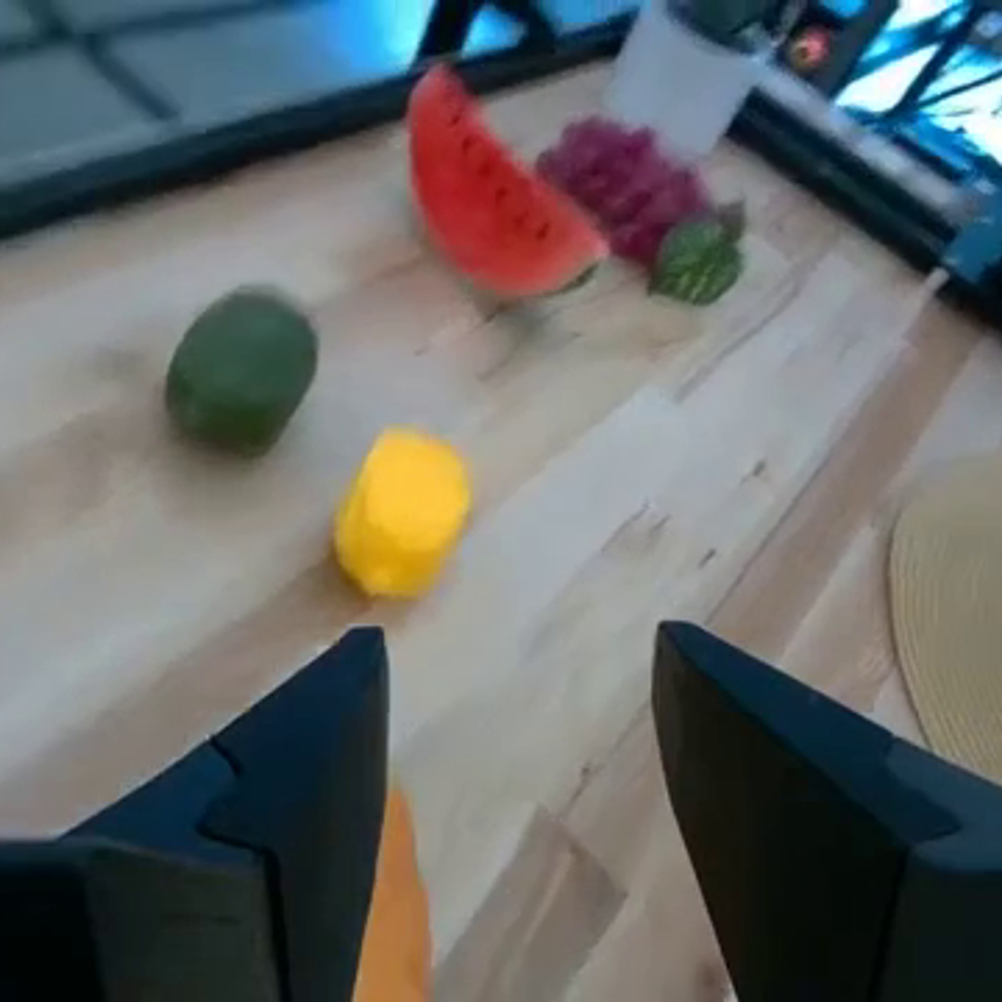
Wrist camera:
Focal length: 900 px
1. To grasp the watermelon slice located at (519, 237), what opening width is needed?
The estimated width of the watermelon slice located at (519, 237) is 2.4 in.
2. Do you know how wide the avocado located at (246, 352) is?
The real width of the avocado located at (246, 352) is roughly 1.9 in.
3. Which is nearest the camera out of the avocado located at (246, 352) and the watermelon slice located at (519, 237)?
Comparing the avocado located at (246, 352) and the watermelon slice located at (519, 237), the smaller distance from the camera belongs to the avocado.
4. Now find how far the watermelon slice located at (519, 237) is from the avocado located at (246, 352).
The vector from the avocado located at (246, 352) to the watermelon slice located at (519, 237) has a length of 6.8 in.
